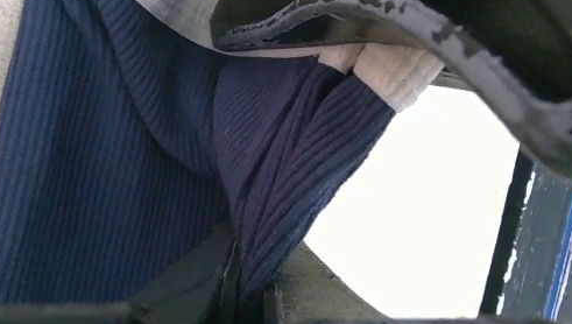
### Find which of the point at (371, 13) and the point at (395, 215) lies farther from the camera.
The point at (395, 215) lies farther out.

### Can you tell how much farther the camera is from the point at (80, 239) than from the point at (304, 94)? Use cm.
3.5 cm farther.

### Straight-line distance, the point at (7, 37) to the point at (175, 18)? Use cm.
Straight line: 4.0 cm.

### Quick one: depth of the point at (274, 260)? Use cm.
Approximately 9.3 cm.

### What's the camera's distance to the point at (7, 37)? Use cm.
Looks like 11.7 cm.

### i need the depth for the point at (175, 18)
Use cm.
Looks like 13.0 cm.

### Can you estimate how far the point at (395, 215) is from the point at (274, 260)? Use cm.
I get 13.8 cm.

